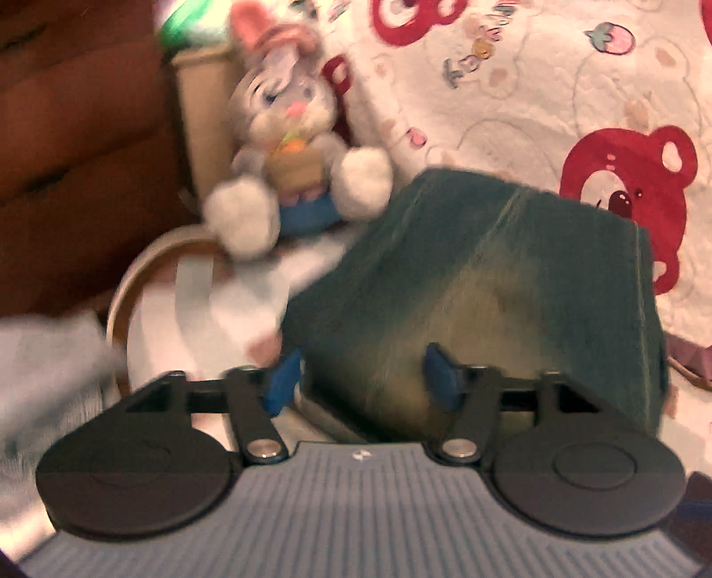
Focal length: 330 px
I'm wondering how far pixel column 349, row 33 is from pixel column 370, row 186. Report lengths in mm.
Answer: Taking depth into account, pixel column 370, row 186 and pixel column 349, row 33 are 367 mm apart.
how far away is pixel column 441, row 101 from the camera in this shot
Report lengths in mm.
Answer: Relative to the camera, pixel column 441, row 101 sits at a depth of 508 mm.
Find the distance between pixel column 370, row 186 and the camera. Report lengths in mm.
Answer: The camera sees pixel column 370, row 186 at a depth of 514 mm.
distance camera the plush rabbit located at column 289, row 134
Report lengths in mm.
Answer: The plush rabbit located at column 289, row 134 sits 510 mm from the camera.
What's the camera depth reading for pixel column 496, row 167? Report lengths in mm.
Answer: Looking through the camera, pixel column 496, row 167 is about 494 mm away.
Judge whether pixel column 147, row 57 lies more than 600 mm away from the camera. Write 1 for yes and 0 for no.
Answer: 0
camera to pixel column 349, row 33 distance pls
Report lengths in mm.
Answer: From the viewpoint of this photo, pixel column 349, row 33 is 555 mm away.
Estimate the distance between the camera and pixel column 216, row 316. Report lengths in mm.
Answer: The camera depth at pixel column 216, row 316 is 402 mm.
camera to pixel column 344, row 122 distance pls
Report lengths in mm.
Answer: The image puts pixel column 344, row 122 at a depth of 613 mm.
